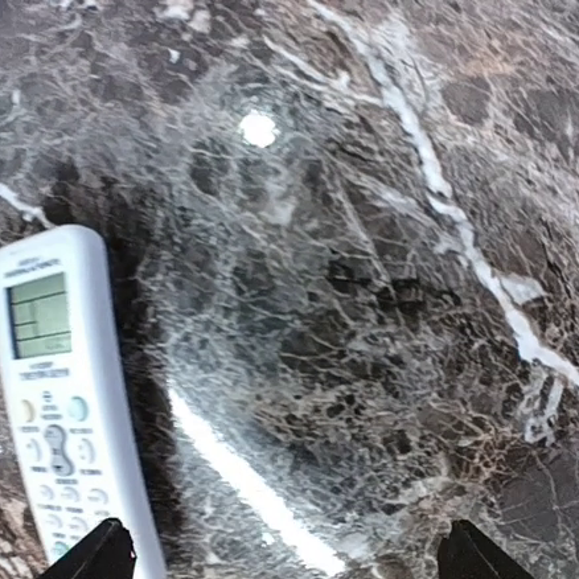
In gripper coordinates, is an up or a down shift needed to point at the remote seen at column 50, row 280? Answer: Up.
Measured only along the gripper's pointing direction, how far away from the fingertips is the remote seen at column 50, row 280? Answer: ~6.2 centimetres.
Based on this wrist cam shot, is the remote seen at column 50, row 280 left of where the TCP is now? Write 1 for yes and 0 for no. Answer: 1
